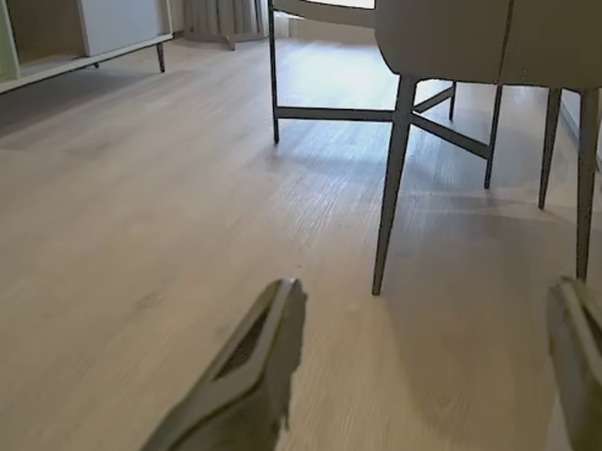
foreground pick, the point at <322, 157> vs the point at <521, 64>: point at <521, 64>
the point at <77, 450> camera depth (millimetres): 862
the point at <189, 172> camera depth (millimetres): 1786
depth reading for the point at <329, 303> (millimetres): 1135
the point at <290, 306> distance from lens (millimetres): 104
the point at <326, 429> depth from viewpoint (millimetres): 850
